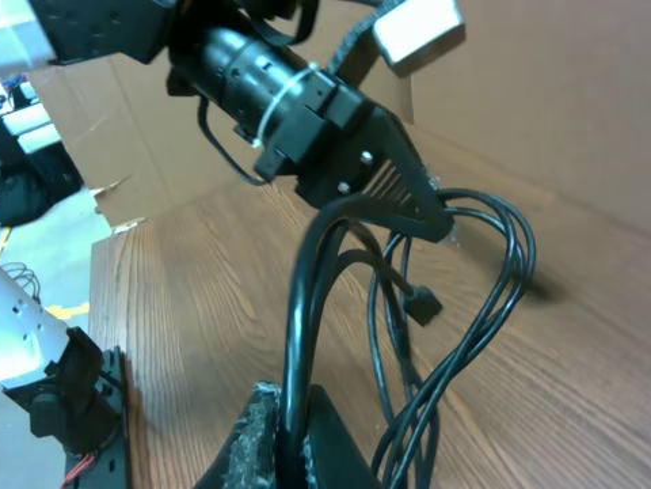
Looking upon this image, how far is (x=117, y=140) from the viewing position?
2.825ft

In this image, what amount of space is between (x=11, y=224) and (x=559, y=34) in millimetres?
3553

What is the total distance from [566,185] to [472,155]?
21.8 cm

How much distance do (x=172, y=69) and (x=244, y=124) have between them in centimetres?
6.5

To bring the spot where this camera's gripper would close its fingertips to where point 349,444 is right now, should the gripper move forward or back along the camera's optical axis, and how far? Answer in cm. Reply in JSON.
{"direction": "back", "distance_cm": 2.8}

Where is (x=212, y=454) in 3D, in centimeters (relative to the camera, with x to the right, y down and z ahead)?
(-12.8, 23.7, 49.0)

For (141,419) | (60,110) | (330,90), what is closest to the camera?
(330,90)

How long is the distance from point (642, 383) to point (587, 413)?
6.9 cm

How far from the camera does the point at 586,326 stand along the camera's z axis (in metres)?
0.535

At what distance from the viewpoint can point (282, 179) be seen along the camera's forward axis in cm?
100.0

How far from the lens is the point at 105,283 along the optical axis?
2.662 feet

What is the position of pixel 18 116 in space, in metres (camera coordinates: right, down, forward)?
(-2.163, -0.903, 2.953)

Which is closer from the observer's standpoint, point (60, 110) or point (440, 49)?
point (440, 49)

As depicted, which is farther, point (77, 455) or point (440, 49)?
point (77, 455)

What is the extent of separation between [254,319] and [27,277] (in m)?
2.400

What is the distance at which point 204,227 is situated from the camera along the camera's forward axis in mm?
900

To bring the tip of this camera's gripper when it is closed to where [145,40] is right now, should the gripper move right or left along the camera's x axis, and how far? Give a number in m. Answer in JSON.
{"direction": "left", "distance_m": 0.093}

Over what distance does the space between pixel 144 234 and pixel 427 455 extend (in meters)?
0.734

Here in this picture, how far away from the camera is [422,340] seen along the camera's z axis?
0.563 m

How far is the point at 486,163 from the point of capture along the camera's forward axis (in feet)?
2.891

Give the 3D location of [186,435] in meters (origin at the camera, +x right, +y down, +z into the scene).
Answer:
(-0.167, 0.228, 0.517)

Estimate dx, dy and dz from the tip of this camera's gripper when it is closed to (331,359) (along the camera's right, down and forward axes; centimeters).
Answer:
(1.3, 11.2, 47.1)

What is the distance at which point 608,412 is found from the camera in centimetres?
45.1

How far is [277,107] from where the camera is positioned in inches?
9.45

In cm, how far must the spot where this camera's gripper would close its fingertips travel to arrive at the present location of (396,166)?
17.2

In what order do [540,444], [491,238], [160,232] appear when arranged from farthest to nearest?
[160,232], [491,238], [540,444]

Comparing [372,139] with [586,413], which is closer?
[372,139]
